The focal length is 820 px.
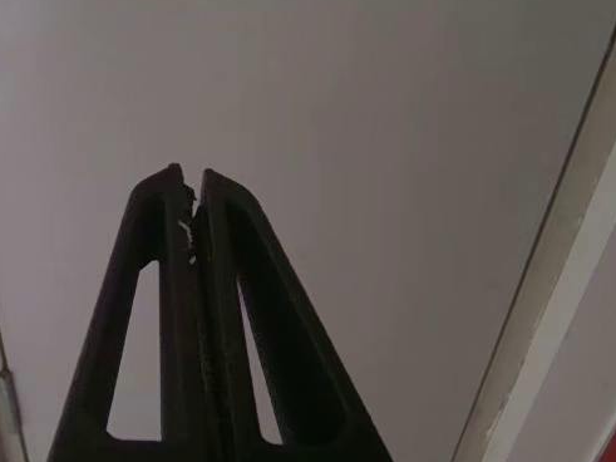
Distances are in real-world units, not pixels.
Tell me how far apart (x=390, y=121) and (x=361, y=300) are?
0.661 feet

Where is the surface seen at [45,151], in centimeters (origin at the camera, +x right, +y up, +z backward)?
(-21.8, 6.8, -65.7)

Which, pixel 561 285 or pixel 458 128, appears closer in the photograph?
pixel 458 128

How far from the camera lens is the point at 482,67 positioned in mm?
656

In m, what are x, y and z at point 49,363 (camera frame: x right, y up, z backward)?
(-0.271, -0.140, -0.830)

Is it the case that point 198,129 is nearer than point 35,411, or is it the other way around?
point 198,129

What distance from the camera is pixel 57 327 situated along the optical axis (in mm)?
794

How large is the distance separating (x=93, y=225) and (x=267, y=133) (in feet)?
0.58

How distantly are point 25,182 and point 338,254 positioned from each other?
0.944 ft

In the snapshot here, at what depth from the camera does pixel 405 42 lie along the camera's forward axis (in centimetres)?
63.3

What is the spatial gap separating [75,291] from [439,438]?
17.71 inches

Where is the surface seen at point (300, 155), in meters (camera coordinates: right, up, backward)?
(-0.009, 0.063, -0.689)

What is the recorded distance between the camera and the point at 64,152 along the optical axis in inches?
25.94

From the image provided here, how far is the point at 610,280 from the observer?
76.8cm

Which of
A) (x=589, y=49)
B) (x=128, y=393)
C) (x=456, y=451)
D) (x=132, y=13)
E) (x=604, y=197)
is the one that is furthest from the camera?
(x=456, y=451)

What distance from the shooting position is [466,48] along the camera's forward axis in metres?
0.64

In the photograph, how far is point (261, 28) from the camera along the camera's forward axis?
0.61m

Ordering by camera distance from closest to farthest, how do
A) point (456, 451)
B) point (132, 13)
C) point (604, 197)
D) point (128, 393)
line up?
point (132, 13)
point (604, 197)
point (128, 393)
point (456, 451)

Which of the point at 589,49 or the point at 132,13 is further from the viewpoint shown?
the point at 589,49

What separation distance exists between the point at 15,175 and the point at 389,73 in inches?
12.43

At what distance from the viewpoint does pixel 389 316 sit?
82.7 centimetres

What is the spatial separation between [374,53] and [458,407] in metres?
0.45

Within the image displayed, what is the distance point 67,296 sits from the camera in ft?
2.52
